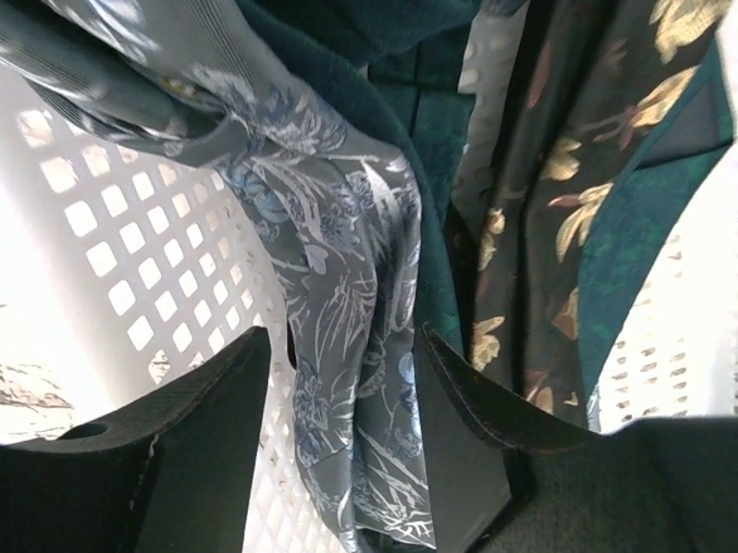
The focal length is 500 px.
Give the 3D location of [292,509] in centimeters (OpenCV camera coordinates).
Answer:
(-2.9, 8.9, 18.7)

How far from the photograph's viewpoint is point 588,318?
20.7cm

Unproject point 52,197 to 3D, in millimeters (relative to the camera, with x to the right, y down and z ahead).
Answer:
(-69, -17, 106)

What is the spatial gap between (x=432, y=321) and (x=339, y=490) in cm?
7.0

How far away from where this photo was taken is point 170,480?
72 mm

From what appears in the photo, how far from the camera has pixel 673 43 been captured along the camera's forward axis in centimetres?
13.1

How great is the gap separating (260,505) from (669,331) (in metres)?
0.210

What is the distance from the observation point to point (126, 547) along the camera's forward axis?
0.208 feet

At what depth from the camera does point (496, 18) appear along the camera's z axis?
6.87 inches

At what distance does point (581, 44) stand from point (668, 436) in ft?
0.444

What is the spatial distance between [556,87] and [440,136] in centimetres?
3.8

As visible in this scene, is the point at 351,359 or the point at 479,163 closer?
the point at 351,359

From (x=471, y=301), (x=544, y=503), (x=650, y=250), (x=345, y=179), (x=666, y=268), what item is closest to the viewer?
(x=544, y=503)

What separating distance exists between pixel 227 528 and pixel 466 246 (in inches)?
5.29

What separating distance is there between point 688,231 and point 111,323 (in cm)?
23.9

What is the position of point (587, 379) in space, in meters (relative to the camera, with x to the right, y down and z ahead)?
(0.093, 0.044, 0.210)

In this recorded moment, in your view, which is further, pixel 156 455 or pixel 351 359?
pixel 351 359

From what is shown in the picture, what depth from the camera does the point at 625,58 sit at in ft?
0.439

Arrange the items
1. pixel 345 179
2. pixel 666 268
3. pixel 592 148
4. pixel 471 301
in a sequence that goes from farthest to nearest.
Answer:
pixel 666 268 → pixel 471 301 → pixel 592 148 → pixel 345 179

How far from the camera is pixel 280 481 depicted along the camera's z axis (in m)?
0.181

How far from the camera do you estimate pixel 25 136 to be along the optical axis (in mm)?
102

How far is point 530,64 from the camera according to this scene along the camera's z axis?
14.7cm

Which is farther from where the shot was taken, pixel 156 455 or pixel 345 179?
pixel 345 179
